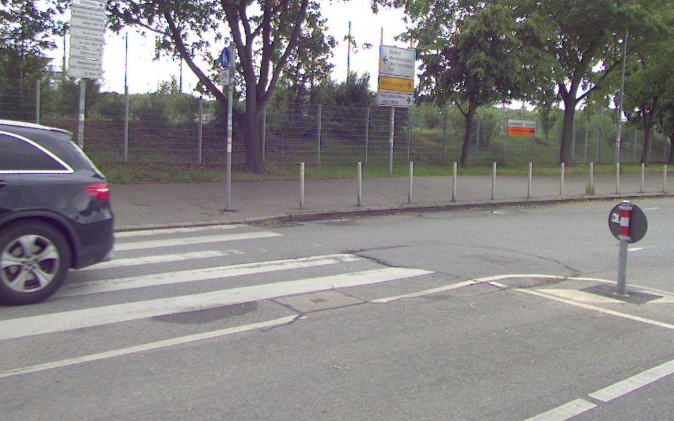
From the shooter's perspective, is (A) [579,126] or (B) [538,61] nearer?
(B) [538,61]

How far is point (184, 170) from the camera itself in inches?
666

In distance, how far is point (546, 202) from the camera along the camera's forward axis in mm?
16024

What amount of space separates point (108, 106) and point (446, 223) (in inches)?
511

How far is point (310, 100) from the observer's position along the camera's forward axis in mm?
24641

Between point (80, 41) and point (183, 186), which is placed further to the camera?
point (183, 186)

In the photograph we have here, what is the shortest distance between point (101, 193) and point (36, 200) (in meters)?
0.75

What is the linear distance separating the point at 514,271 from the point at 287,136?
17.1 metres

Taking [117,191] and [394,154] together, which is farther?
[394,154]

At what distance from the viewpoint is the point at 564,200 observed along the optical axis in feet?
55.3

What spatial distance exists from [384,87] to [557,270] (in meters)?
14.6

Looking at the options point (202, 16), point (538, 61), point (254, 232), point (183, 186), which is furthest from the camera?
point (538, 61)

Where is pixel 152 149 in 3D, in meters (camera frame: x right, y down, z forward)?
(-5.68, -1.78, 18.34)

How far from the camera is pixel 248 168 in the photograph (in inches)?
739

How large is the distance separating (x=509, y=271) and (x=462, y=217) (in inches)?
195

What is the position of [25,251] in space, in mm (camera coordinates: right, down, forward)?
(-2820, 365, 5381)

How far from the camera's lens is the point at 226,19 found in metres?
17.3

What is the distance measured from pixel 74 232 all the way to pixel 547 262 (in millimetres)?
5867

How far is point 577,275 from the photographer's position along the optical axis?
750 cm

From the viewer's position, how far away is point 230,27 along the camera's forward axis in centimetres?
1736

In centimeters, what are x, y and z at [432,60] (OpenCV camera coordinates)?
(407, -617, 2645)

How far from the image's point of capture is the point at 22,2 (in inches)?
582

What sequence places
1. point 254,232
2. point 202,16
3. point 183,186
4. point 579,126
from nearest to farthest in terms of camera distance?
1. point 254,232
2. point 183,186
3. point 202,16
4. point 579,126
